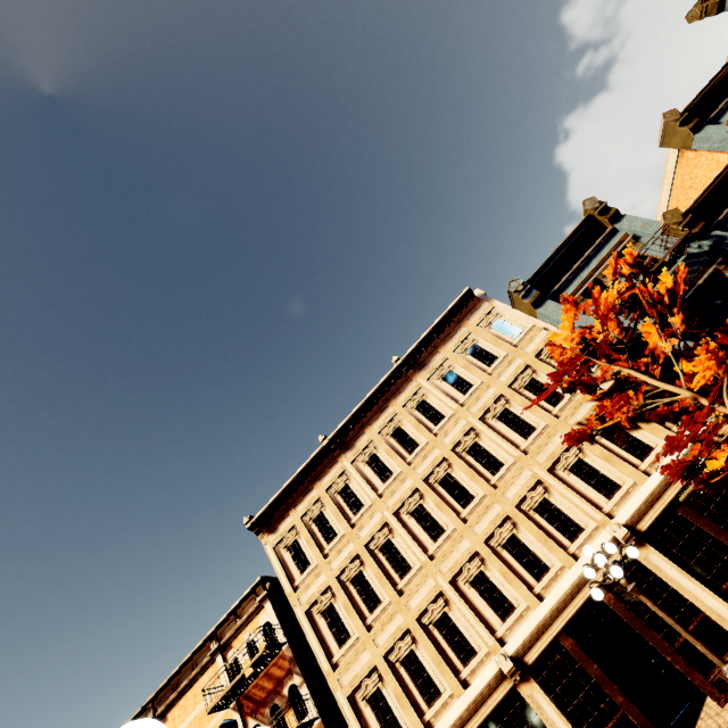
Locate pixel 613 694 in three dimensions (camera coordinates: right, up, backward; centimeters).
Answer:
(640, -848, -934)

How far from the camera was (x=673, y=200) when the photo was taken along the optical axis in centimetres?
1838

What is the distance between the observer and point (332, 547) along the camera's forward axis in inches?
585

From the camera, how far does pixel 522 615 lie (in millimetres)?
11039

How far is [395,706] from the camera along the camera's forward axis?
1138 centimetres

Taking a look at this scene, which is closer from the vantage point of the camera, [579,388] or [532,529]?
[579,388]

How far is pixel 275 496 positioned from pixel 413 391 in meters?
7.80

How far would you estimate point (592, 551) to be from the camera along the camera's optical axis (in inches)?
341

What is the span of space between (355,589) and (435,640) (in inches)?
129

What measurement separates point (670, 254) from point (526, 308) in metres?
4.93

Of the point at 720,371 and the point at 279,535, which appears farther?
the point at 279,535

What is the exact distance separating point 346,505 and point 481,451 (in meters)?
6.09

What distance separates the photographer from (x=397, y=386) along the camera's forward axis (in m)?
16.9

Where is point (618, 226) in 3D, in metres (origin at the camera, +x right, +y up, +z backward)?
(10.56, 5.70, -15.12)

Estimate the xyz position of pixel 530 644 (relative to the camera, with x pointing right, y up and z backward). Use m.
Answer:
(4.79, -8.05, -10.45)

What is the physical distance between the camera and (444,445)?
14547 mm

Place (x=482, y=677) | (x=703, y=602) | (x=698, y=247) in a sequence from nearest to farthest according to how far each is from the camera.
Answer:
(x=703, y=602) → (x=482, y=677) → (x=698, y=247)

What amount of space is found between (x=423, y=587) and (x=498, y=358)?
9.16 metres

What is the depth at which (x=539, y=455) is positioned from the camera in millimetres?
12820

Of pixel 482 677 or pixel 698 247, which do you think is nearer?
pixel 482 677

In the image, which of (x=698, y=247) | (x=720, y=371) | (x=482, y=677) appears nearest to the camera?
(x=720, y=371)

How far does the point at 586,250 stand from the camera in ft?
51.1

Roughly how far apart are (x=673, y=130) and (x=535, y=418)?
14278 millimetres
